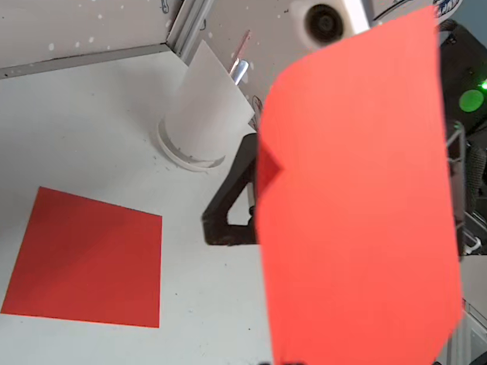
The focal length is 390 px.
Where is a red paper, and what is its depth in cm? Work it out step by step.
Pixel: (88, 261)
Edge pixels: (79, 320), (91, 199)
Span in the image = sqrt((91 - 79)^2 + (320 - 199)^2) = 122 px
Physical span ≈ 13.9 cm
Depth = focal length * physical span / span in the image = 390 * 13.9 / 122 = 44.4 cm
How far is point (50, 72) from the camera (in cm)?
59.1
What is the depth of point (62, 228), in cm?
43.8
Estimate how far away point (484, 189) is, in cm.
30.8
